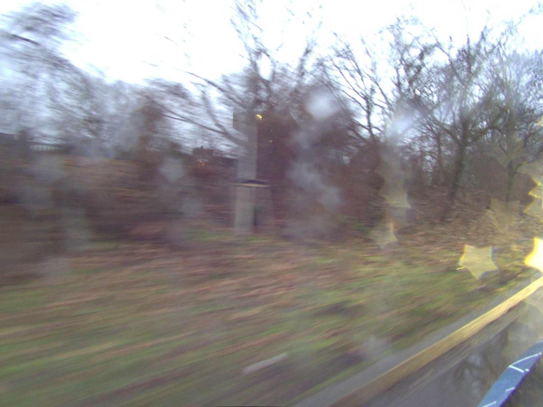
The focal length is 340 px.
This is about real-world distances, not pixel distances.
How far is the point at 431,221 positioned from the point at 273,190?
7117mm

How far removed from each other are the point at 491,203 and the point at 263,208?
58.9 feet

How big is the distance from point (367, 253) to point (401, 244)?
221cm

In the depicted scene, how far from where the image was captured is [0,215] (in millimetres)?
4717

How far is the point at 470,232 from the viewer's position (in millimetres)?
12344

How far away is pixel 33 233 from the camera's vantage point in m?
4.41

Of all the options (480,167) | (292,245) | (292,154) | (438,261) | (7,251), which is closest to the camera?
(7,251)

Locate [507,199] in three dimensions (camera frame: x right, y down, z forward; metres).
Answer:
(14.64, -0.23, 21.96)

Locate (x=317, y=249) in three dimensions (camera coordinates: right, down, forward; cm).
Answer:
(91, 89, 686)

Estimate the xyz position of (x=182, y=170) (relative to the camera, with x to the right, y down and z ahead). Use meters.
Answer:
(-2.32, -0.84, 8.64)

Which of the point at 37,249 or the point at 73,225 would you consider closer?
the point at 37,249

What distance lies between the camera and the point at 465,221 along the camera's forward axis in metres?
14.5

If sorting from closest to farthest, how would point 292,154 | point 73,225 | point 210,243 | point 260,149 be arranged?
point 73,225 → point 210,243 → point 260,149 → point 292,154

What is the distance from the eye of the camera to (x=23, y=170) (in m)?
5.87

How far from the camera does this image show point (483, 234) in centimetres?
1261

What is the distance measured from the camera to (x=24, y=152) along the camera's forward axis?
6281mm

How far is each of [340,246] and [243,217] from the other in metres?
2.42

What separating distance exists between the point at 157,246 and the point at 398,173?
38.8 ft

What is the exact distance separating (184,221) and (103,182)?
1556mm

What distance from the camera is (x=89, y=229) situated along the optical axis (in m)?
4.82

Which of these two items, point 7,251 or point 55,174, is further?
point 55,174

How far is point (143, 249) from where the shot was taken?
5.01 meters

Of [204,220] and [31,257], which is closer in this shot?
[31,257]
